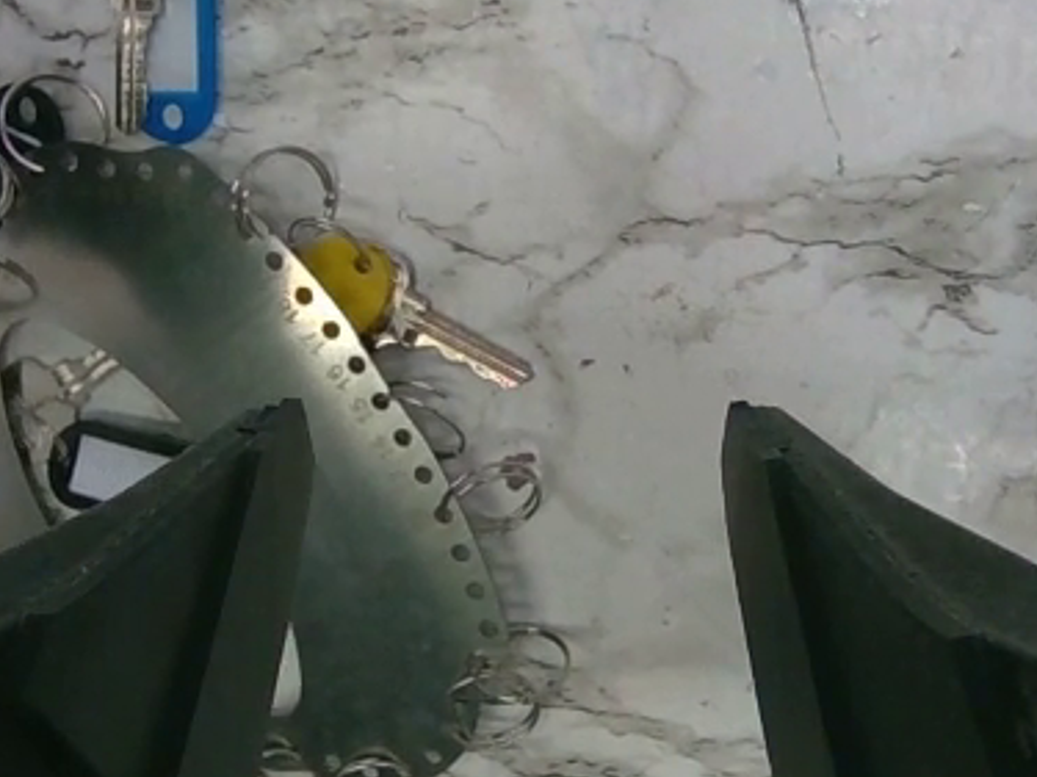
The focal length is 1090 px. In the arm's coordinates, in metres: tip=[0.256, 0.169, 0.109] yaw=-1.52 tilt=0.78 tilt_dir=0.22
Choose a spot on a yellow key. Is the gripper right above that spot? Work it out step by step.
Yellow key: at (352, 272)
Spot straight below the gripper: (602, 339)
Gap right in the image ~ -0.055 m
Gap up in the image ~ 0.016 m
Image right, in the arm's axes = (cos(yaw), sin(yaw)) = (cos(-1.52), sin(-1.52)) = (0.051, -0.999)
Image up, in the arm's axes = (-sin(yaw), cos(yaw)) = (0.999, 0.051)
Move = gap right * image right + gap up * image up = -0.055 * (0.051, -0.999) + 0.016 * (0.999, 0.051) = (0.013, 0.056) m
Goal = tip + move = (0.256, 0.169) + (0.013, 0.056) = (0.269, 0.225) m
Distance to move = sqrt(0.013**2 + 0.056**2) = 0.057 m
Lined up (within 0.02 m)? 0.057 >= 0.02, so no
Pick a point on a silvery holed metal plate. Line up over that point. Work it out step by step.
Silvery holed metal plate: at (142, 261)
Spot straight below the gripper: (602, 339)
Gap right in the image ~ -0.105 m
Gap up in the image ~ 0.018 m
Image right, in the arm's axes = (cos(yaw), sin(yaw)) = (cos(-1.52), sin(-1.52)) = (0.051, -0.999)
Image up, in the arm's axes = (-sin(yaw), cos(yaw)) = (0.999, 0.051)
Move = gap right * image right + gap up * image up = -0.105 * (0.051, -0.999) + 0.018 * (0.999, 0.051) = (0.013, 0.106) m
Goal = tip + move = (0.256, 0.169) + (0.013, 0.106) = (0.269, 0.275) m
Distance to move = sqrt(0.013**2 + 0.106**2) = 0.107 m
Lined up already (within 0.02 m)? 0.107 >= 0.02, so no
